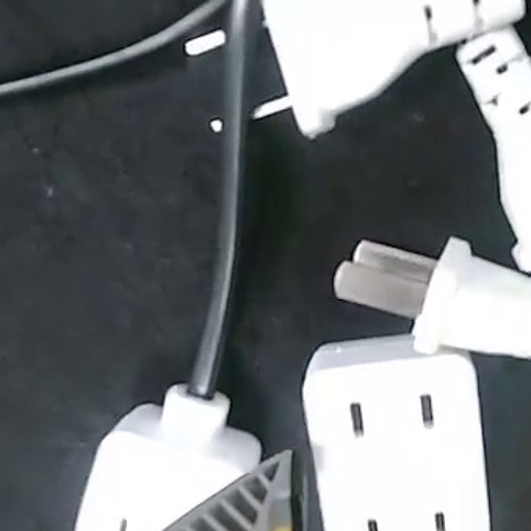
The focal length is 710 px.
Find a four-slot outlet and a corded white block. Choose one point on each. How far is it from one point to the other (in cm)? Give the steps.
Four-slot outlet: at (401, 497), depth ≈ 12.5 cm
Corded white block: at (148, 484), depth ≈ 12.9 cm
Offset across the image ≈ 4.6 cm
Depth offset = 12.9 - 12.5 = 0.4 cm
Distance = sqrt(offset across the image^2 + depth offset^2) = sqrt(4.6^2 + 0.4^2) = 4.6 cm
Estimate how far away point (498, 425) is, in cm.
14.0
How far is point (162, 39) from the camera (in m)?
0.12
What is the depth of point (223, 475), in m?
0.13
